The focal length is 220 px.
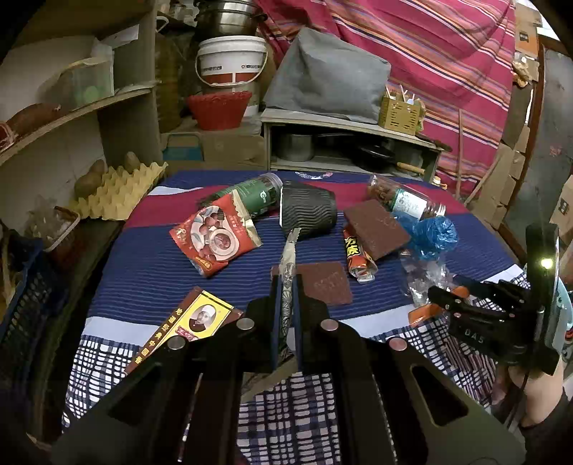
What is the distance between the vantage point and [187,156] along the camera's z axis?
2.121 ft

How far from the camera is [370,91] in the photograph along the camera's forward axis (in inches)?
27.11

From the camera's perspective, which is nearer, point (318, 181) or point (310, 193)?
point (310, 193)

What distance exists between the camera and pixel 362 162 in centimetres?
87.4

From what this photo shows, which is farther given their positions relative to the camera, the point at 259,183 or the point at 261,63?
the point at 261,63

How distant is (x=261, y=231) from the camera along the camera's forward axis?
1.036 ft

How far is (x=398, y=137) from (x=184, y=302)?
2.808 feet

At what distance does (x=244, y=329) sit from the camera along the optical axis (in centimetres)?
7.3

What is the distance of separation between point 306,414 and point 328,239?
22.8 cm

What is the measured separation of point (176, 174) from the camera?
40.3cm

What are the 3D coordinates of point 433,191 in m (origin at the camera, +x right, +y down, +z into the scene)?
(0.357, -0.089, 0.447)

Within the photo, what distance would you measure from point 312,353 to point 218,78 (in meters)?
0.952

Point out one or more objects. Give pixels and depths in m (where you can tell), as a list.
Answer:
- table [150, 272]: 0.238 m
- silver wrapper [287, 267]

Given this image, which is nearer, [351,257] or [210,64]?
[351,257]

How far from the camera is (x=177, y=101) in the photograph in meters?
0.705

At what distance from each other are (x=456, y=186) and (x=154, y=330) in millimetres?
1783

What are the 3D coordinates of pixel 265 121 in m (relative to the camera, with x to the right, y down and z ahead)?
(-0.074, -0.374, 0.708)

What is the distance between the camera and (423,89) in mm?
903
